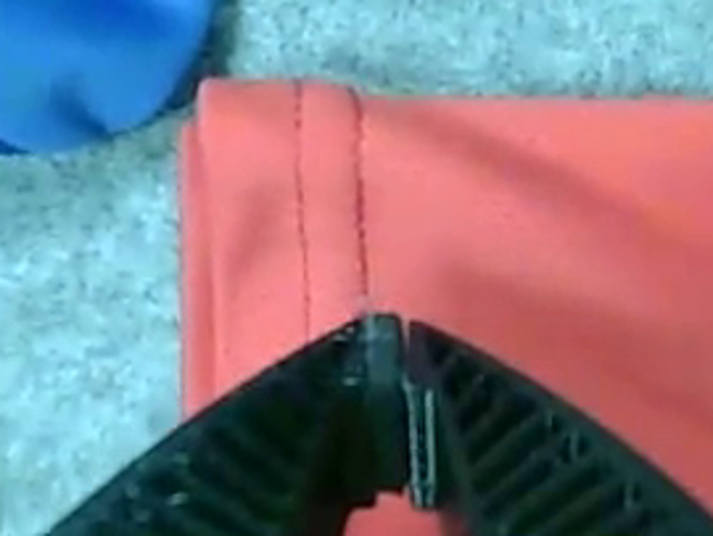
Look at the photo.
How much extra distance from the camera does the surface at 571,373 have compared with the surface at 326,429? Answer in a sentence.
That's about 3.2 centimetres.
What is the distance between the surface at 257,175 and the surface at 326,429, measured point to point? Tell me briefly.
Roughly 4.2 centimetres.
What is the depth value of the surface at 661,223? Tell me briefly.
Maybe 14.3 centimetres.
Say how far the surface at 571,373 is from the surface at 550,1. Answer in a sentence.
I get 4.8 centimetres.
